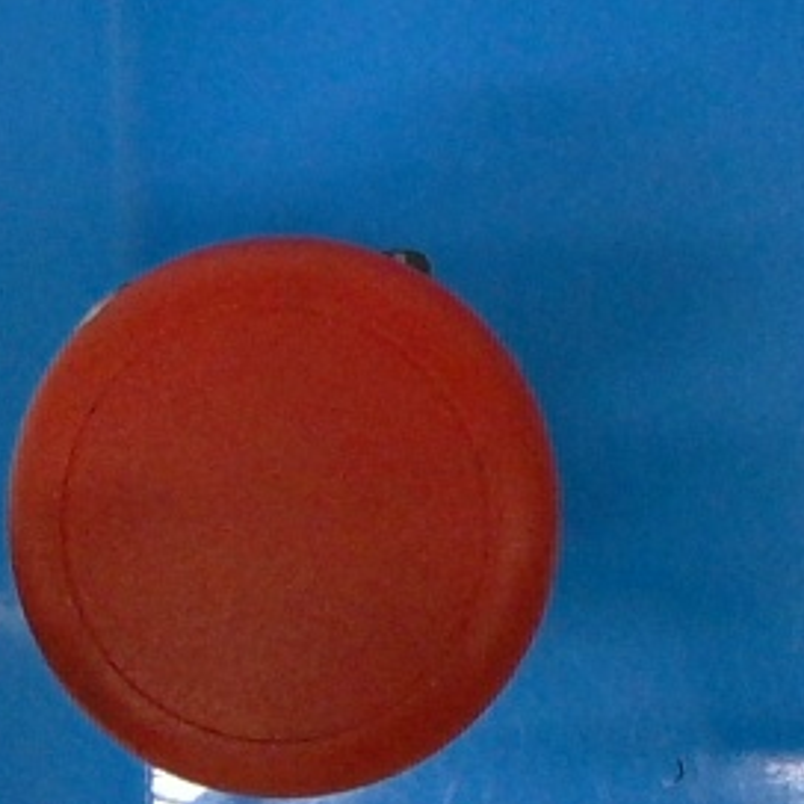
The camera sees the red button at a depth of 3.2 inches.
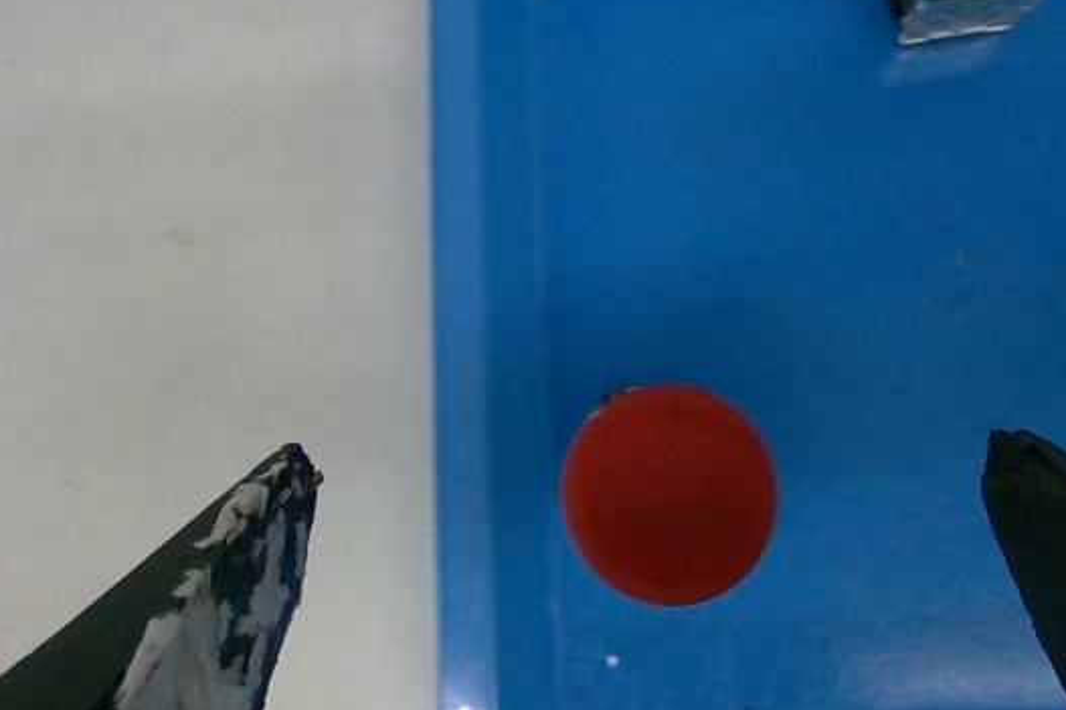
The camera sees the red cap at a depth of 5.6 inches.
